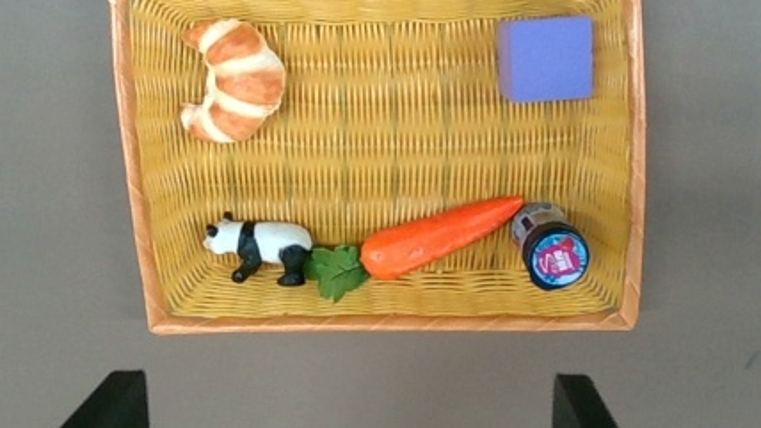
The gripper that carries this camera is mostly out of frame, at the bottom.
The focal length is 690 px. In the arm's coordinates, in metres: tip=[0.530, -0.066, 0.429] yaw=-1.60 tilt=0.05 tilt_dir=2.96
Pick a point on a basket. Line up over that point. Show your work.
Basket: pixel (393, 130)
Spot straight below the gripper: (385, 160)
Offset right in the picture ≈ 0.007 m
Offset up in the picture ≈ 0.025 m
Picture right, in the arm's axes = (cos(yaw), sin(yaw)) = (cos(-1.60), sin(-1.60)) = (-0.029, -1.000)
Picture up, in the arm's axes = (-sin(yaw), cos(yaw)) = (1.000, -0.029)
Move = offset right * picture right + offset up * picture up = 0.007 * (-0.029, -1.000) + 0.025 * (1.000, -0.029) = (0.025, -0.008) m
Target = tip + move = (0.530, -0.066) + (0.025, -0.008) = (0.555, -0.074) m
Length of the move = sqrt(0.025^2 + (-0.008)^2) = 0.026 m
Already lined up (within 0.02 m)? 0.026 >= 0.02, so no
